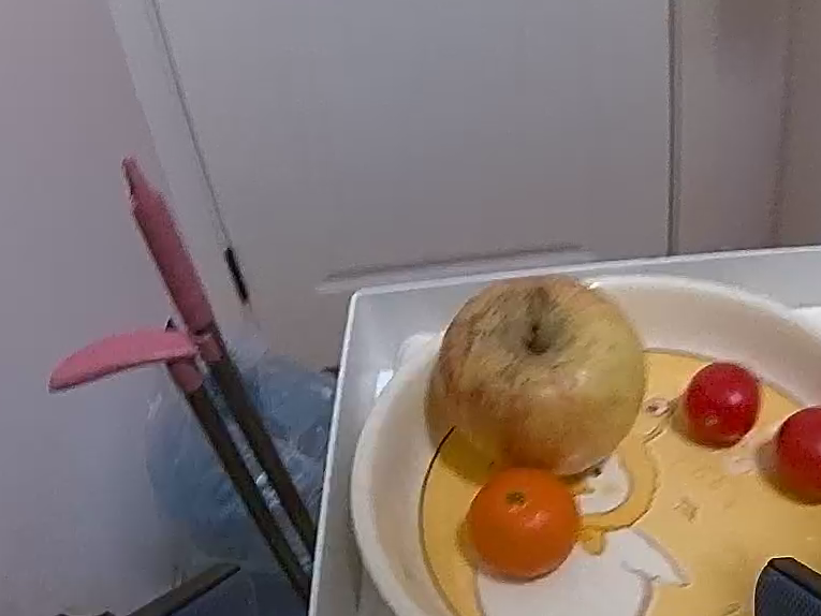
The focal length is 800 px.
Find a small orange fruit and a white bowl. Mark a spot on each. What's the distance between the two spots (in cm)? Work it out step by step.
Small orange fruit: at (524, 523), depth ≈ 24.9 cm
White bowl: at (678, 314), depth ≈ 33.6 cm
Difference across the image ≈ 10.0 cm
Depth difference = 33.6 − 24.9 = 8.7 cm
Total distance = √(difference across the image² + depth difference²) = √(10.0² + 8.7²) = 13.3 cm
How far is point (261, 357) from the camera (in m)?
0.893
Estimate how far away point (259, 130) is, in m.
1.166
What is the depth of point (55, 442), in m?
0.813
